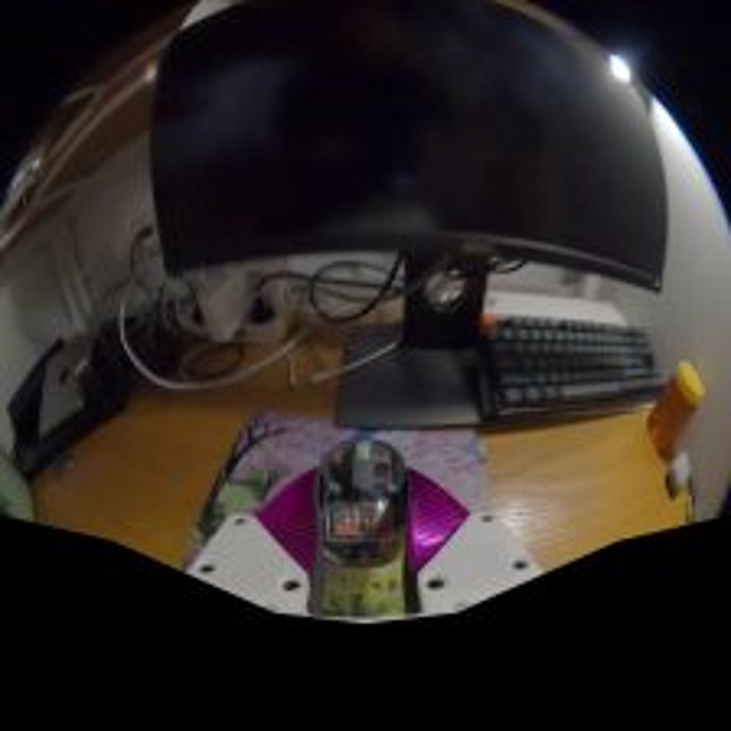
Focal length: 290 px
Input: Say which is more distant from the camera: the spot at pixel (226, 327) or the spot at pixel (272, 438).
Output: The spot at pixel (226, 327), by depth.
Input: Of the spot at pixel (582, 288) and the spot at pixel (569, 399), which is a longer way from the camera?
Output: The spot at pixel (582, 288) is more distant.
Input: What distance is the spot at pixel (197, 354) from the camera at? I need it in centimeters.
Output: I'd estimate 41.6 cm.
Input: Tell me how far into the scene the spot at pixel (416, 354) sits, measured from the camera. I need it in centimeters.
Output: Depth: 37.4 cm.
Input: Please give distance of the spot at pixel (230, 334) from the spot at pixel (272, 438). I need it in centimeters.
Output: Just about 18.8 cm.
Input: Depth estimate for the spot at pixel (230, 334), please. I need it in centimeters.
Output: Roughly 38.9 cm from the viewpoint.
